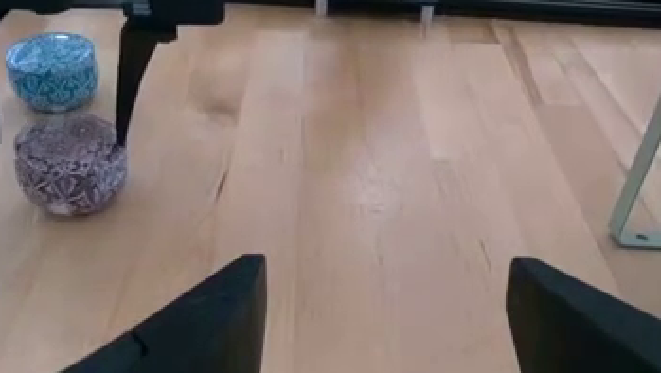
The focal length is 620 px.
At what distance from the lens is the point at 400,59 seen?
55.3 centimetres

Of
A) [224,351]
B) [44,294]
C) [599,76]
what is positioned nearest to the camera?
[224,351]

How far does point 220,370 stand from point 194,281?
0.272m

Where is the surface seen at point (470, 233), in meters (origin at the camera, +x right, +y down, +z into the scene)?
(0.088, 0.030, 0.385)

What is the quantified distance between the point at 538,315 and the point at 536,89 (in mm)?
473

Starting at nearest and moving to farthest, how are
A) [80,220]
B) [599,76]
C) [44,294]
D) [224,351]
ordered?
[224,351] < [44,294] < [80,220] < [599,76]

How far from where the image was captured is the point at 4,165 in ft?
1.333

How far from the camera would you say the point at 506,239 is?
1.255ft

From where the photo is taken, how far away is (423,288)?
0.348 meters

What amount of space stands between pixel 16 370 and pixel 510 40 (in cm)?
50.3

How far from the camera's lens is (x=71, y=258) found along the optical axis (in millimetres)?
348

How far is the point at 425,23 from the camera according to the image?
0.610 m

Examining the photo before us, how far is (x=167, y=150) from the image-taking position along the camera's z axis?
0.430 metres

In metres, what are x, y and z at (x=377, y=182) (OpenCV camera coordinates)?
(0.032, -0.003, 0.417)

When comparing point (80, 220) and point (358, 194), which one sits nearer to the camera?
point (80, 220)

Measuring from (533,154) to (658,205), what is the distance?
0.298 ft

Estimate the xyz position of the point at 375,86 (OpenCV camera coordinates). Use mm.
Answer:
(39, -84, 515)

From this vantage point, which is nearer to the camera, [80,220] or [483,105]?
[80,220]

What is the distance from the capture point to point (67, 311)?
0.320 meters

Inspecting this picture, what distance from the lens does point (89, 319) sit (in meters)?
0.317

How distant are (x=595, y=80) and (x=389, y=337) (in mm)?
356

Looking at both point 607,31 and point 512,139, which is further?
point 607,31

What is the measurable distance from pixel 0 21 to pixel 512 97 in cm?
46.8
